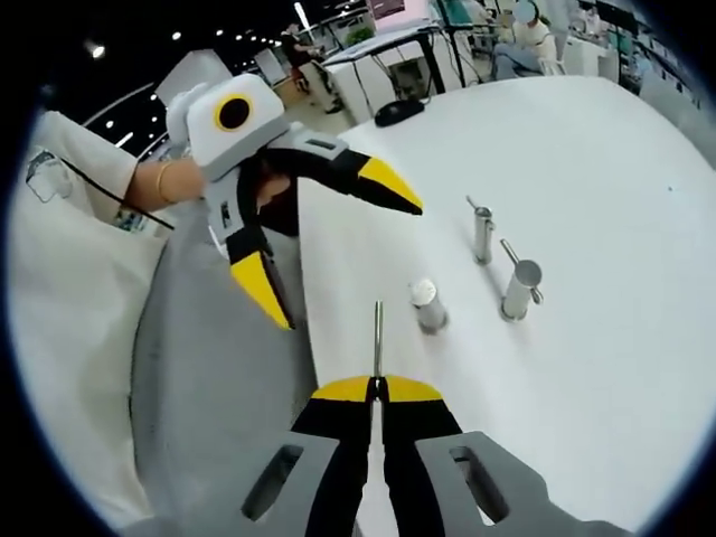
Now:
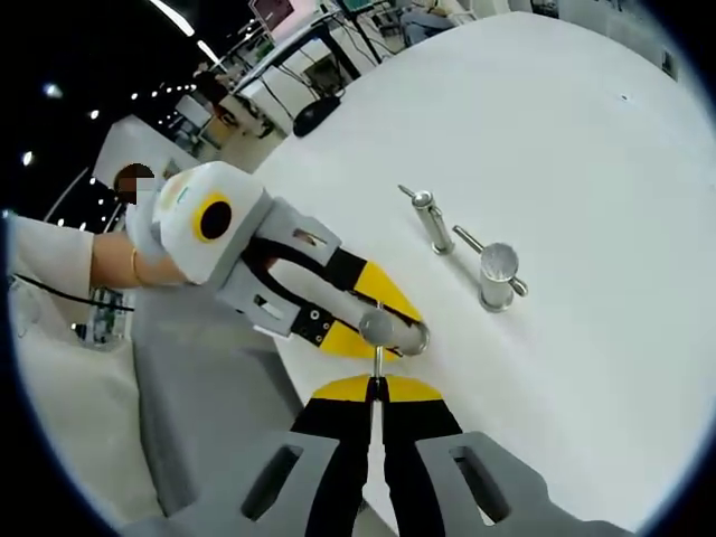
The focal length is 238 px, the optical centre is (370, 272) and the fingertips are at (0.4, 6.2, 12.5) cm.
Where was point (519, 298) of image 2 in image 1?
[534, 307]
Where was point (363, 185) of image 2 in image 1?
[429, 187]
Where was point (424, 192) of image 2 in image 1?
[485, 207]
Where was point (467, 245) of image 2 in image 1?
[506, 257]
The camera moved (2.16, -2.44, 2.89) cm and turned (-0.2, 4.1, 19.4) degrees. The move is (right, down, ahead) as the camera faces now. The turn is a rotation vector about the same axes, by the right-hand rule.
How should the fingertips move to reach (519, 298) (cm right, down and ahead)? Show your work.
Same point in image 1: (534, 307)
Lens distortion: too large to triangulate
Estimated depth: about 14.2 cm
Right of the camera: about 10.4 cm
Down from the camera: about 1.8 cm
Offset = (right, down, depth) - fingertips = (10.4, 1.8, 14.2) - (0.4, 6.2, 12.5) = (10.0, -4.4, 1.7) cm
Is that point where the fingertips would close? no
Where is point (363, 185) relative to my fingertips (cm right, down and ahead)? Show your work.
Same point in image 1: (429, 187)
Lens distortion: too large to triangulate
Estimated depth: about 25.0 cm
Right of the camera: about -0.9 cm
Down from the camera: about -9.7 cm
Offset = (right, down, depth) - fingertips = (-0.9, -9.7, 25.0) - (0.4, 6.2, 12.5) = (-1.3, -15.9, 12.5) cm
Is that point where the fingertips would close? no
